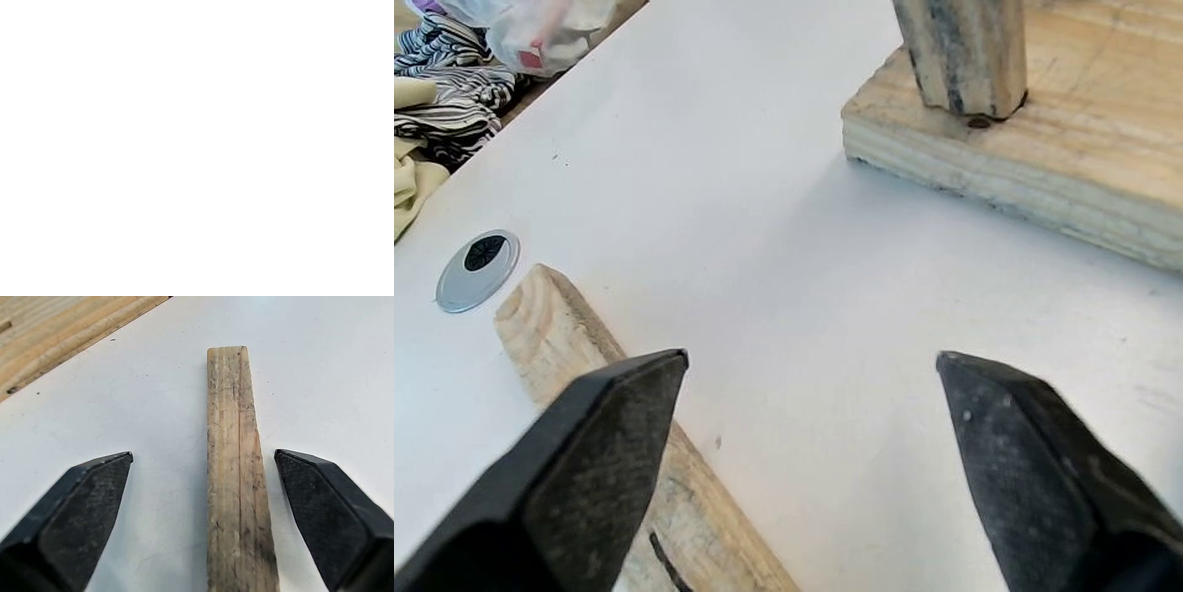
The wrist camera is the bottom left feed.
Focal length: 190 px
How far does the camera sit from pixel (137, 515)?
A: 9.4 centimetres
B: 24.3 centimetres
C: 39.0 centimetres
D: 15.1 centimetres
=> A
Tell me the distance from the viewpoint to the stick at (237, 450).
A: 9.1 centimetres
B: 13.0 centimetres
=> A
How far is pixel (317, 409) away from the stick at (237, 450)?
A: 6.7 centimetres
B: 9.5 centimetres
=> A
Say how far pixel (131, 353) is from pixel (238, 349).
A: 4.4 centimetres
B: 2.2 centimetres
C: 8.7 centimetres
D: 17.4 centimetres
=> C
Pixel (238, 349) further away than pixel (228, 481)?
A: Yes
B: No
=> A
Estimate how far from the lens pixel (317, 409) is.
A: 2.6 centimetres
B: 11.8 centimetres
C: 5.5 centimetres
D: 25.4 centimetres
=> B
